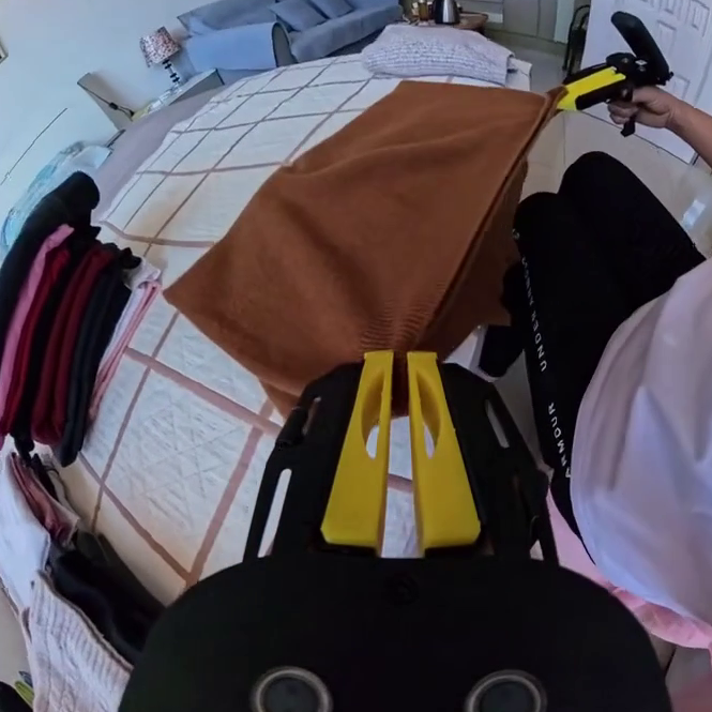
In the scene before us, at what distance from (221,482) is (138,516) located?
0.466 feet

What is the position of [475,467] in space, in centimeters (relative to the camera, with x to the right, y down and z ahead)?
(3.1, 3.0, 7.2)

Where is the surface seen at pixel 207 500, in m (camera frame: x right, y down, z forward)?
(-0.150, 0.141, 0.260)

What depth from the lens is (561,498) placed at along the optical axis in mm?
280

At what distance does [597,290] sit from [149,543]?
624mm

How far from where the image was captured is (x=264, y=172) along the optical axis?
44.1cm

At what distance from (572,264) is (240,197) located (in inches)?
19.89

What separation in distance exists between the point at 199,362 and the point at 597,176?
2.101ft

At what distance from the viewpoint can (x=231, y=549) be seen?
237mm

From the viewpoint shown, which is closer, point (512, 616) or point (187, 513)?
point (512, 616)

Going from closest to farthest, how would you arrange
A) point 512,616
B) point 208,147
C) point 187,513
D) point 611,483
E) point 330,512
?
point 512,616 → point 330,512 → point 611,483 → point 187,513 → point 208,147

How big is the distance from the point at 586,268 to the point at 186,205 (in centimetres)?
66.7

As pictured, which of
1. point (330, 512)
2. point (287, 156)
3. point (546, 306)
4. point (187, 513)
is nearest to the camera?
point (330, 512)

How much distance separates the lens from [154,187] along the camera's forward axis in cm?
57.3

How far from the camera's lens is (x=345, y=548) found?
6.1 cm

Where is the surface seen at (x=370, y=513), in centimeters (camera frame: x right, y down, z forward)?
(0.3, 3.7, 6.6)

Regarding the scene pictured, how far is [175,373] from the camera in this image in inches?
12.81

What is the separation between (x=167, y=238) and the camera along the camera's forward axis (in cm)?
44.7

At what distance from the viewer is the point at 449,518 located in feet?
0.20

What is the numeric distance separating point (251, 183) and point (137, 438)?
41.3cm

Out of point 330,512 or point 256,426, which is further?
point 256,426

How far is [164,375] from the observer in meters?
0.33

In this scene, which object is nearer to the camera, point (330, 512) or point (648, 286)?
point (330, 512)
